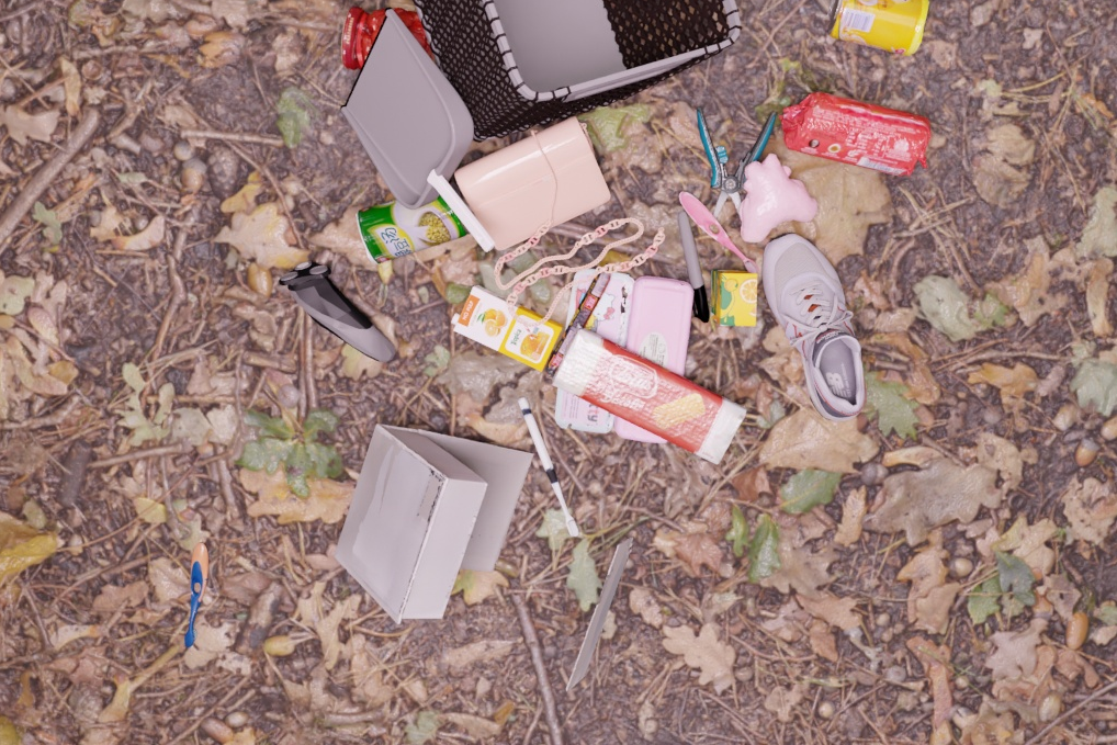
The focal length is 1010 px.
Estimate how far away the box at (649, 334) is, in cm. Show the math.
Edge pixels: (645, 276), (623, 438)
Actual size ≈ 19.9 cm
Apparent size = √((645 − 623)² + (438 − 276)²) = 163 px
Distance = focal length × actual size ÷ apparent size = 1010 × 19.9 ÷ 163 = 123.3 cm
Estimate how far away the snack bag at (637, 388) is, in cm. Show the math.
Edge pixels: (559, 351), (733, 437)
Actual size ≈ 22.9 cm
Apparent size = √((733 − 559)² + (437 − 351)²) = 194 px
Distance = focal length × actual size ÷ apparent size = 1010 × 22.9 ÷ 194 = 119.2 cm
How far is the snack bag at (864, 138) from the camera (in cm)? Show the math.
Edge pixels: (779, 115), (927, 150)
Actual size ≈ 17.6 cm
Apparent size = √((927 − 779)² + (150 − 115)²) = 152 px
Distance = focal length × actual size ÷ apparent size = 1010 × 17.6 ÷ 152 = 116.9 cm
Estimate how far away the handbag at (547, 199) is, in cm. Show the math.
Edge pixels: (471, 236), (600, 170)
Actual size ≈ 16.2 cm
Apparent size = √((600 − 471)² + (236 − 170)²) = 145 px
Distance = focal length × actual size ÷ apparent size = 1010 × 16.2 ÷ 145 = 112.8 cm
